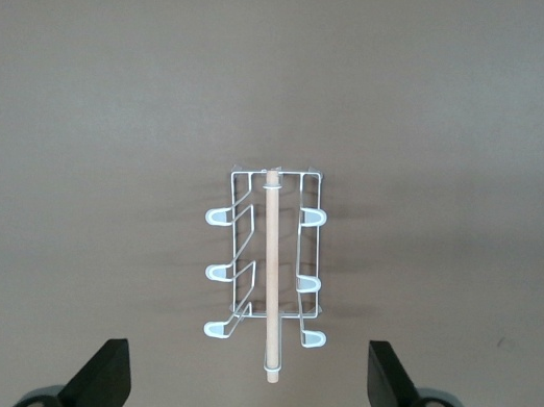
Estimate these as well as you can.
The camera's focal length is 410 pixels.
Prompt: Find the distance between the spot at (x=269, y=272) and the camera.
Response: Approximately 0.451 metres

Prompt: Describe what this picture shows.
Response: A white wire rack with rounded hook ends on both sides and a pale rod down its middle is seen against a plain grey-brown surface, with two black gripper fingers at the bottom edge.

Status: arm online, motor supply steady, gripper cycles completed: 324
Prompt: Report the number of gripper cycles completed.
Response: The gripper has completed 324 cycles.

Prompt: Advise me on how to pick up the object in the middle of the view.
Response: Grip it gently by the central rod or the outer frame, taking care not to bend the thin wires or snag the hooks.

Prompt: I need to know which of pixel (x=30, y=383) and pixel (x=543, y=15) is farther from the camera.
Response: Pixel (x=30, y=383)

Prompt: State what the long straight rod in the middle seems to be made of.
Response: The rod seems to be made of light-coloured wood.

